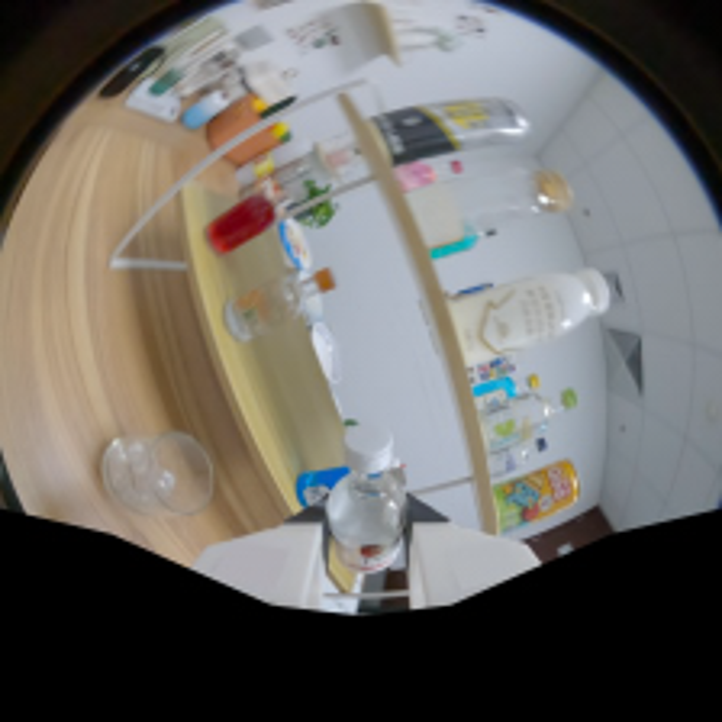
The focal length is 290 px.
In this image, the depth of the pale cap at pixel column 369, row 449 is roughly 8.7 centimeters.
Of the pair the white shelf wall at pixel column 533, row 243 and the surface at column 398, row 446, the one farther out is the surface at column 398, row 446.
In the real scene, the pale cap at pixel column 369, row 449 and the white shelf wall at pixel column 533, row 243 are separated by 224.6 centimeters, point to point.
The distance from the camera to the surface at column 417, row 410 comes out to 209.6 centimeters.
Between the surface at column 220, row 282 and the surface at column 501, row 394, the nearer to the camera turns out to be the surface at column 220, row 282.
